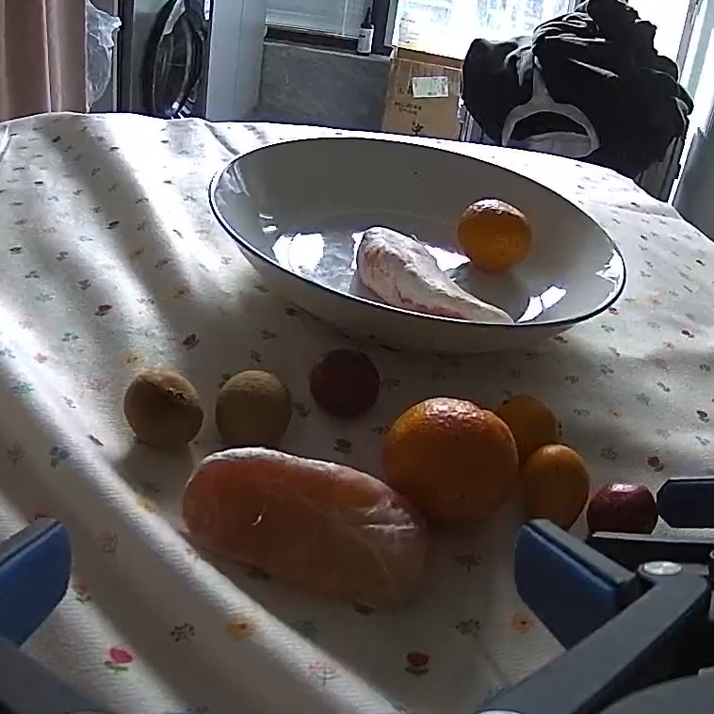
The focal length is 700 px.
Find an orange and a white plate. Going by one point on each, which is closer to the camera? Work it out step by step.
Orange: pixel (446, 455), depth ≈ 20.6 cm
White plate: pixel (300, 204), depth ≈ 38.1 cm
Comparison: 20.6 < 38.1
Closer to the camera: orange
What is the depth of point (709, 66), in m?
1.227
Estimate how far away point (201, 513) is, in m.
0.204
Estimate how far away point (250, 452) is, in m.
0.211
